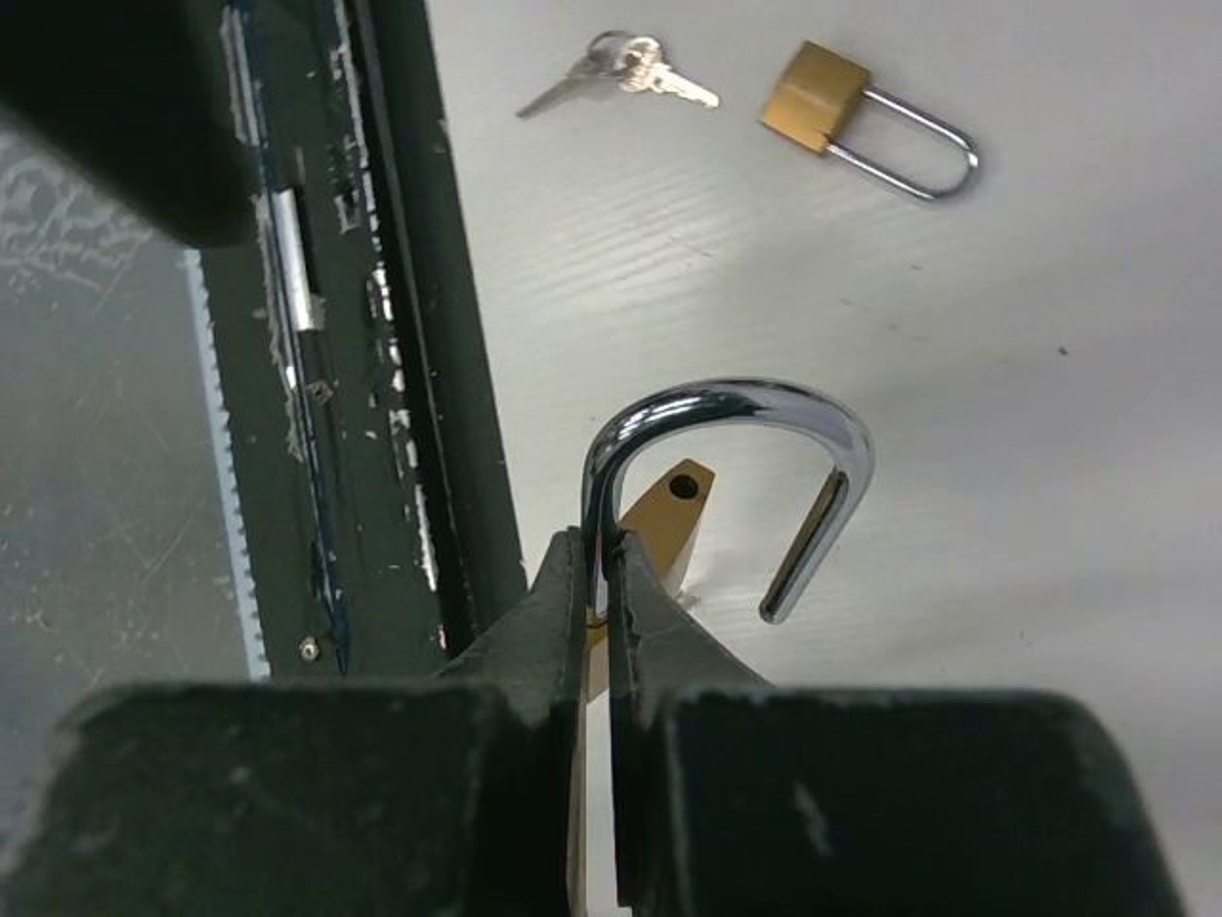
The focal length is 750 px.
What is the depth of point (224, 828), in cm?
3.1
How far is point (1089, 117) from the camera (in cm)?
22.7
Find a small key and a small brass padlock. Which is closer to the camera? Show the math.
Small key: at (646, 71), depth ≈ 28.4 cm
Small brass padlock: at (821, 90), depth ≈ 24.7 cm
Depths: 24.7 < 28.4
Closer: small brass padlock
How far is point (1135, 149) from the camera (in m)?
0.222
